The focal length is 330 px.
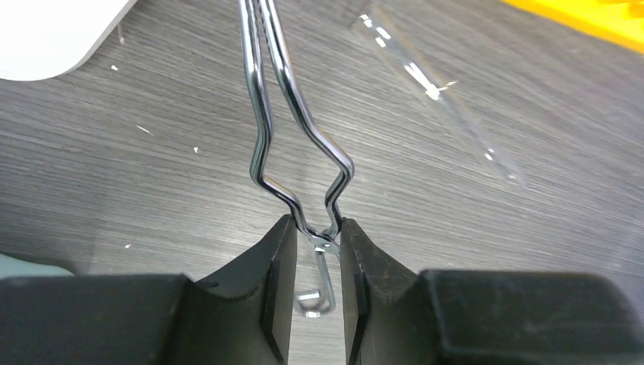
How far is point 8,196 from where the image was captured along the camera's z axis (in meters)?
0.170

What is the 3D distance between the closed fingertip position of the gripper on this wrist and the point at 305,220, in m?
0.073

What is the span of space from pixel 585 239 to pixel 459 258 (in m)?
0.145

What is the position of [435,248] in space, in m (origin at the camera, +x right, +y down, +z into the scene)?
(0.092, 0.053, 0.265)

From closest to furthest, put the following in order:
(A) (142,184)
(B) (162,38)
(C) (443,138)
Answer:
1. (B) (162,38)
2. (A) (142,184)
3. (C) (443,138)

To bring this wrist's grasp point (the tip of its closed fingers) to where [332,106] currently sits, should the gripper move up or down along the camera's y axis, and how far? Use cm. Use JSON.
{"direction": "up", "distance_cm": 6.5}

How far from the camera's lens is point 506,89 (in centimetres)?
23.1

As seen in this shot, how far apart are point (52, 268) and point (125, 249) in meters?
0.039

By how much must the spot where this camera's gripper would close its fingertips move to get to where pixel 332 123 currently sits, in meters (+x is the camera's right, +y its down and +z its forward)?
(0.010, -0.055, 0.055)

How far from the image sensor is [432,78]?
213mm

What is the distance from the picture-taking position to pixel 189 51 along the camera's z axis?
170 millimetres

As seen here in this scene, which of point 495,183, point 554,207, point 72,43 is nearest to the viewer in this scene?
point 72,43

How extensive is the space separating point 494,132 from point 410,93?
7.9 cm

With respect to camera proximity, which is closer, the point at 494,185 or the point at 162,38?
the point at 162,38

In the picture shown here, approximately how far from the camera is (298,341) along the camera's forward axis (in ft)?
0.850

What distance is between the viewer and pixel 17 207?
173 millimetres

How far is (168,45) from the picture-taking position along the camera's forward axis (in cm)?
16.6

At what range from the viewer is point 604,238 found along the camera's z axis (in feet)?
1.061

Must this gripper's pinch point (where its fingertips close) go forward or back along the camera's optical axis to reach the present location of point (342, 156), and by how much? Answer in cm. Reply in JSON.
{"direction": "forward", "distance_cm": 6.2}

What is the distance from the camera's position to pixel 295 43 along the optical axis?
0.598 ft

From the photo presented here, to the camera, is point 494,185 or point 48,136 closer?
point 48,136

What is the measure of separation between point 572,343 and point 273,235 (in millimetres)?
95

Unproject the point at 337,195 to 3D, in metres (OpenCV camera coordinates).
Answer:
(0.010, 0.008, 0.219)

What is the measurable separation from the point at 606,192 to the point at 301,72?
0.306 meters

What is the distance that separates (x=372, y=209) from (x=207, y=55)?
0.144m

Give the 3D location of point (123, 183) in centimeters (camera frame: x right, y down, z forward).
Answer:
(-11.2, 0.0, 18.3)

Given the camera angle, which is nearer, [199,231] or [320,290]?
[199,231]
